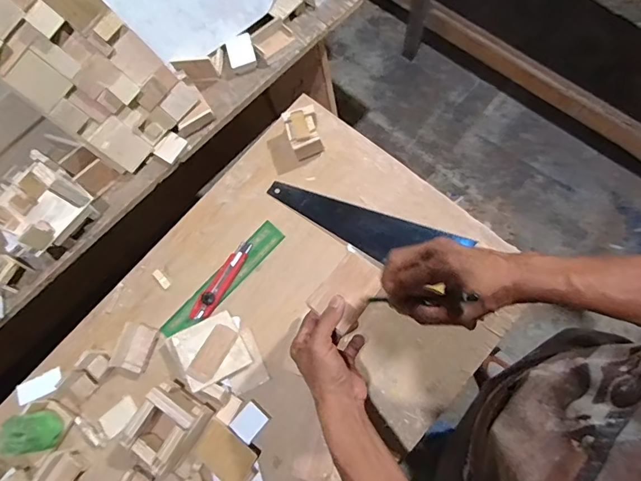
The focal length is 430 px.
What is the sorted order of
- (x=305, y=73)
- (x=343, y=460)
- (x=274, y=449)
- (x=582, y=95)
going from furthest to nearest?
(x=582, y=95) → (x=305, y=73) → (x=274, y=449) → (x=343, y=460)

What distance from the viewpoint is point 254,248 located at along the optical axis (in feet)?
2.407

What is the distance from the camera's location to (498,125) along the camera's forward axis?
1.617 meters

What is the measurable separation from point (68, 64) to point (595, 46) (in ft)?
6.002

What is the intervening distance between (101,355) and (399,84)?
57.72 inches

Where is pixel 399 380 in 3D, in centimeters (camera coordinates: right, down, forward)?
(11.8, 20.8, 64.2)

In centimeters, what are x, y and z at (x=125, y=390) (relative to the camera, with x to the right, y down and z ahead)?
(-30.8, 23.7, 68.3)

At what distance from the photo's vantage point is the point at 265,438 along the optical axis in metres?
0.643

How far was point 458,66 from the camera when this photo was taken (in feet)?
5.550

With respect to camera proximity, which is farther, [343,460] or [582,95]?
[582,95]

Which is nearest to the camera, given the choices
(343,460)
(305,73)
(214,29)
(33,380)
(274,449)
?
(343,460)

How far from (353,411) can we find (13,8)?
0.699 m

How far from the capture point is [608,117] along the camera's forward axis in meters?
1.351

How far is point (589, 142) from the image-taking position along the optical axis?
1.531m

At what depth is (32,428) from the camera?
0.623 m

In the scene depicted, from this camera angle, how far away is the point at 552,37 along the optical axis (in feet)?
5.684

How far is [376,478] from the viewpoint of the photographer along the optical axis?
41.5 centimetres

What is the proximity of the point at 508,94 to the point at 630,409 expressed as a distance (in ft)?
5.221

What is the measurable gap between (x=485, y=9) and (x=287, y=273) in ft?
5.461

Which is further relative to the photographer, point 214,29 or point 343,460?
point 214,29

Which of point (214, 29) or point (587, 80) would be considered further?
point (587, 80)

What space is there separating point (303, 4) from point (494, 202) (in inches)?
38.76

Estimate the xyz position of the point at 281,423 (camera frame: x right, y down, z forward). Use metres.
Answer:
(-0.058, 0.274, 0.647)
